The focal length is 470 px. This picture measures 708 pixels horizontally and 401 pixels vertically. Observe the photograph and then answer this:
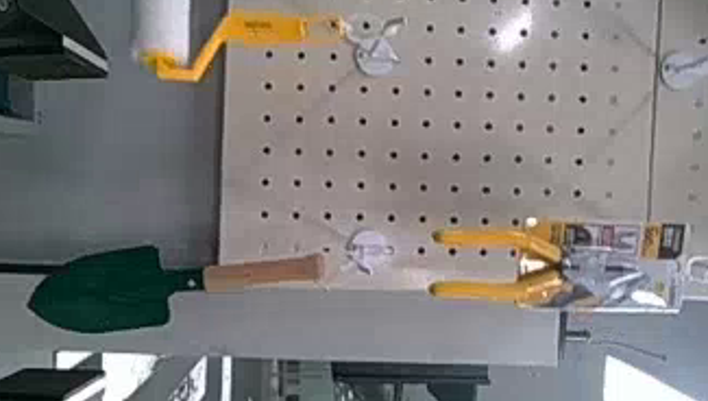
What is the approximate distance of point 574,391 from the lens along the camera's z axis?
106.08 inches

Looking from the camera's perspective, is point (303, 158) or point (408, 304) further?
point (408, 304)

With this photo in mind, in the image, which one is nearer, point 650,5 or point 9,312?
point 9,312

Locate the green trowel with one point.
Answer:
(133, 288)

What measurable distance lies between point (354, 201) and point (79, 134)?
274 millimetres

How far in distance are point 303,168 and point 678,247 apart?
0.308 metres

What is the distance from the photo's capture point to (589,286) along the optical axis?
37.0 cm

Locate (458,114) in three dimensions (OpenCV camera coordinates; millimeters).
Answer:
(95, -79, 443)

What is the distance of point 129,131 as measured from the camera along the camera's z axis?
1.467 ft

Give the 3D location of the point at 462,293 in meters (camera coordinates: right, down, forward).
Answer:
(0.080, 0.069, 0.351)

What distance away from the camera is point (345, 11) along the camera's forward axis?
0.436 m

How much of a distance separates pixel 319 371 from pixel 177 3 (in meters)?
3.820

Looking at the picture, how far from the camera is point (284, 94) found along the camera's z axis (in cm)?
43.0

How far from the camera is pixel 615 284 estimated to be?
0.372 metres

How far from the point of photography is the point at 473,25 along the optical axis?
0.446 m

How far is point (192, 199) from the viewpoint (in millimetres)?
448

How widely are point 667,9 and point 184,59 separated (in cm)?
43.7
